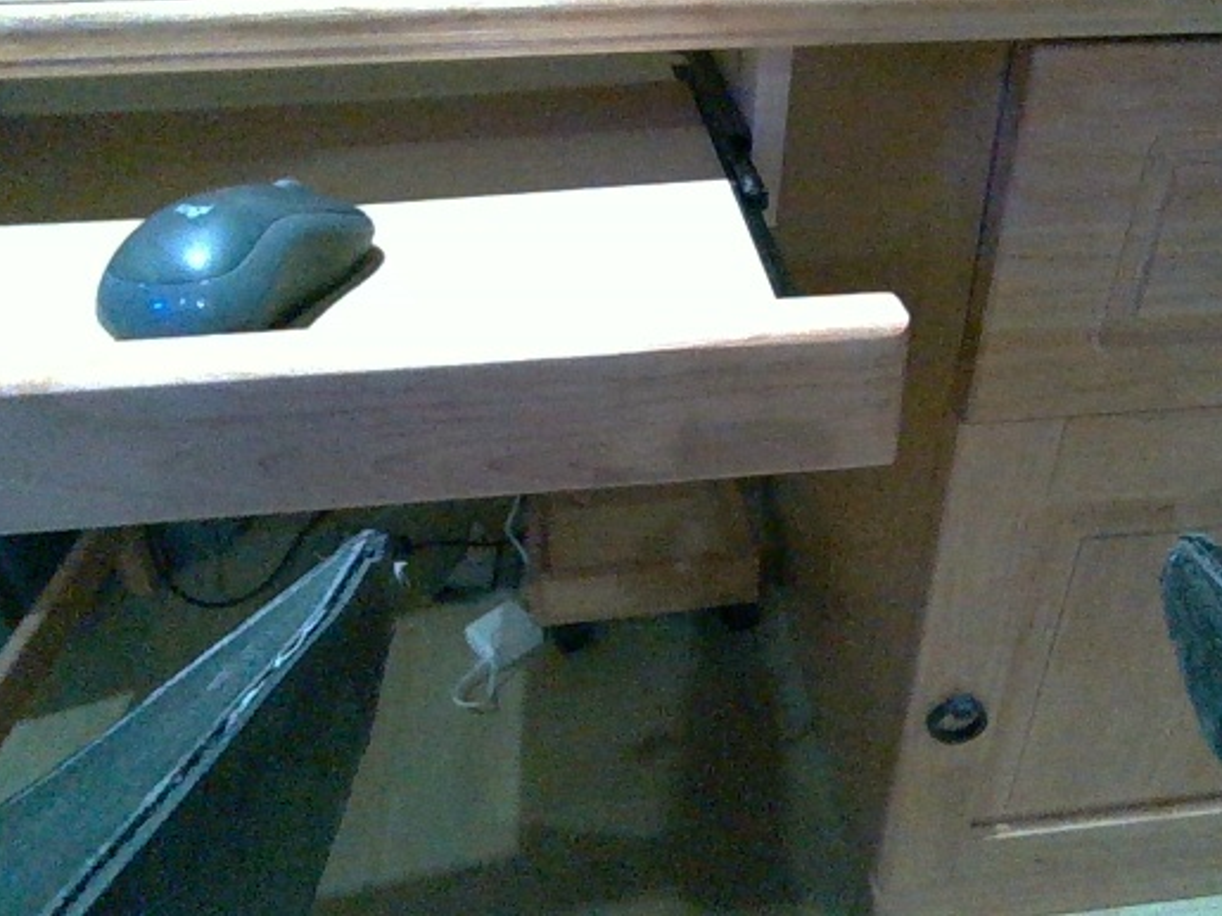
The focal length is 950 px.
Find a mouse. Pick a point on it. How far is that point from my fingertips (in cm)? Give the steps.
Where the fingertips would meet: at (767, 570), depth ≈ 10.0 cm
Mouse: at (243, 257), depth ≈ 27.8 cm
Forward = object depth - fingertip depth = 27.8 - 10.0 = 17.8 cm
Right of the fingertips ≈ -14.1 cm
Down from the fingertips ≈ -5.2 cm
Total distance = √(forward² + right² + down²) = √(17.8² + (-14.1)² + (-5.2)²) = 23.3 cm
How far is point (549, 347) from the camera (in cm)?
24.4
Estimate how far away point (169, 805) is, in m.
0.064
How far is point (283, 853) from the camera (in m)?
0.079
